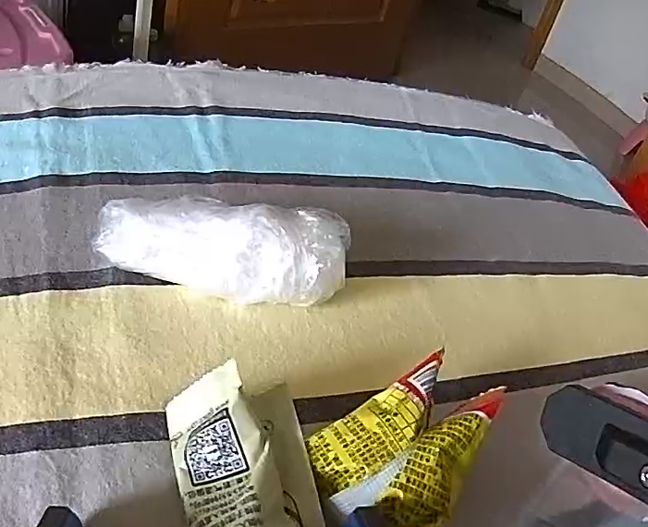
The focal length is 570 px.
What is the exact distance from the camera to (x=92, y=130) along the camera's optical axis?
0.716 feet

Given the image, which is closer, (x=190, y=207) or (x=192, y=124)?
(x=190, y=207)

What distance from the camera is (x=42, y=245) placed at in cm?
16.5

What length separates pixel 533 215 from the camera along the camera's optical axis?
269 millimetres

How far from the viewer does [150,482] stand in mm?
121

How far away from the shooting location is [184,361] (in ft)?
0.489

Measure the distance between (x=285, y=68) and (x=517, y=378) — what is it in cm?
126.5

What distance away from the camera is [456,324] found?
194 mm

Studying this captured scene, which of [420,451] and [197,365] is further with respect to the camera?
[197,365]

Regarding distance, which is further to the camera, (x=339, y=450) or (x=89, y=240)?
(x=89, y=240)

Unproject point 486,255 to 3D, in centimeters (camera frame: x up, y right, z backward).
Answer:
(0.5, 6.8, -23.0)

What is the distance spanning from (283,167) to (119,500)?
0.502ft

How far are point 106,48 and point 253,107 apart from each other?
37.52 inches

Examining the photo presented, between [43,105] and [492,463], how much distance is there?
0.225 metres

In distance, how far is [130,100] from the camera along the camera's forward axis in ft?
0.791

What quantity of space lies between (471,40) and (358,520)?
8.784 feet

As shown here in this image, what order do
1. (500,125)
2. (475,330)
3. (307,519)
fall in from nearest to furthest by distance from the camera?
1. (307,519)
2. (475,330)
3. (500,125)

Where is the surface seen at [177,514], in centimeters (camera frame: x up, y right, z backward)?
(-5.7, -3.2, -11.7)

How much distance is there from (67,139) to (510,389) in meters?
0.191

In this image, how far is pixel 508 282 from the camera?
222mm

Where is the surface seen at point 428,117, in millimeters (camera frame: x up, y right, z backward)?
(82, 60, -309)

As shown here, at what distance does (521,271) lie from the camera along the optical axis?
231 mm

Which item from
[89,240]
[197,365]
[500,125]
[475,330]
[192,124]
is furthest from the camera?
[500,125]
